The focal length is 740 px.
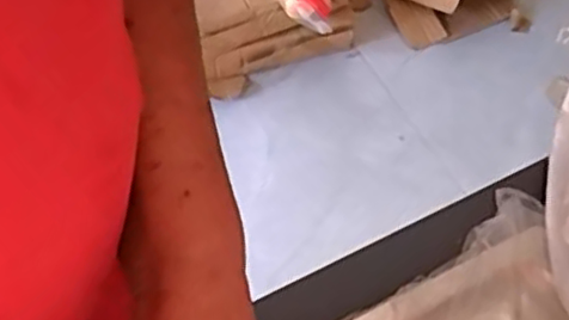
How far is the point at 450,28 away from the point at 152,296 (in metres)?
1.562

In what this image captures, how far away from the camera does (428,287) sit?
1.475 feet

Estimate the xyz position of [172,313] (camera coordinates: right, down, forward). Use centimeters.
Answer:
(-4.1, 5.5, 27.4)

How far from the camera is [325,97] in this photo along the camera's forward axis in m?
1.654

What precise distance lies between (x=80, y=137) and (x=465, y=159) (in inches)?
52.94

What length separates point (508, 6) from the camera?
1.705 m

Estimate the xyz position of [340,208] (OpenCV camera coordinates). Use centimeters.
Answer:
(10.7, 9.2, 149.7)

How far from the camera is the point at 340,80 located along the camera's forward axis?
1.684m

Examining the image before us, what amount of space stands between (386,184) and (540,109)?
372 mm

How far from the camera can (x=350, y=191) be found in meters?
1.506

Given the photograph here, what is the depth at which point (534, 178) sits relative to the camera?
0.513m

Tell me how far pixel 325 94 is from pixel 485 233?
1204 millimetres

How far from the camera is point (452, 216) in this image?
0.491 metres

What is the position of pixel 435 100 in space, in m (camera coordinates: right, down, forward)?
(0.329, -0.134, 1.647)

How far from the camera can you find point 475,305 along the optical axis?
446mm

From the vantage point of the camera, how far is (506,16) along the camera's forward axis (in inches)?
68.95

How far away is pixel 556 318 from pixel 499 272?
1.53 inches
